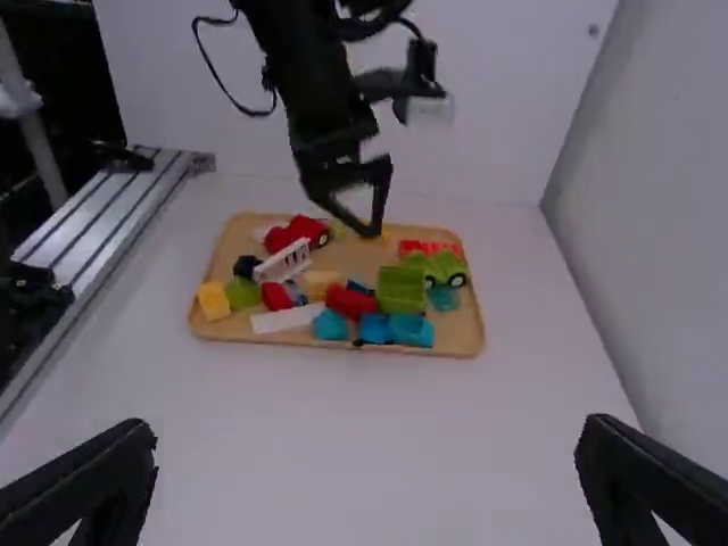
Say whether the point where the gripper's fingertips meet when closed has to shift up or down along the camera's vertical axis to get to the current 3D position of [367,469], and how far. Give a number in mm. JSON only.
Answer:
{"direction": "down", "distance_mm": 154}

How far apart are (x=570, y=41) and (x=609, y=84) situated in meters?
0.092

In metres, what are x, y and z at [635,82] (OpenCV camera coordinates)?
(0.383, -0.278, 0.626)

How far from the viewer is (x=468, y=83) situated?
0.724 m

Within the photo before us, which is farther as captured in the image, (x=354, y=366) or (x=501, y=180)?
(x=501, y=180)

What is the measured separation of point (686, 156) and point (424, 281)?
0.340 m

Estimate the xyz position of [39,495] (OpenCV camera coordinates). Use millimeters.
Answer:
(-47, 31, 63)

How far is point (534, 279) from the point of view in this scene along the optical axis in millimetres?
694

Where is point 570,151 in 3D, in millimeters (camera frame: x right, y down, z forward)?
(371, -229, 802)

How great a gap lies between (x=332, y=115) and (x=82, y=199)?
1.761 ft

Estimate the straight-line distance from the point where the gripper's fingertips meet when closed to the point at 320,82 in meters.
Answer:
0.280

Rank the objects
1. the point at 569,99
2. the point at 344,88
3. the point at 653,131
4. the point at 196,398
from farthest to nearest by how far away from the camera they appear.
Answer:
the point at 569,99 > the point at 653,131 > the point at 196,398 > the point at 344,88

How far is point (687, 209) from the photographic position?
505 mm

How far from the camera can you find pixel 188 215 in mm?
729

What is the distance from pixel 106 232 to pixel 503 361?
0.567 meters

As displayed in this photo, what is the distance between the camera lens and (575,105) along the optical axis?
74.0 centimetres

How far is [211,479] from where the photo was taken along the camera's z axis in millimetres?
418

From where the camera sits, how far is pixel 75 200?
0.672 meters

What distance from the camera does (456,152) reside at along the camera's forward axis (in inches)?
31.56

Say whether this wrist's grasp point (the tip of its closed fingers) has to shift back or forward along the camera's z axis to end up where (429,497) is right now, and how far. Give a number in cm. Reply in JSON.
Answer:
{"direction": "forward", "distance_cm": 33.0}

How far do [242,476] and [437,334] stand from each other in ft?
0.944

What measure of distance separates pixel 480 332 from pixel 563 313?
14.6 centimetres

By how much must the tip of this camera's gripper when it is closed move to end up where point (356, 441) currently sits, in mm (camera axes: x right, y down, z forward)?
(-10, 134, 366)

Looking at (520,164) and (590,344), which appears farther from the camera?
(520,164)

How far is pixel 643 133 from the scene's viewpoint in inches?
23.51

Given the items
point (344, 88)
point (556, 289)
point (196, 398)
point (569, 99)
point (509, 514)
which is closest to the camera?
point (344, 88)

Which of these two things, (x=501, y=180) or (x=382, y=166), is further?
(x=501, y=180)
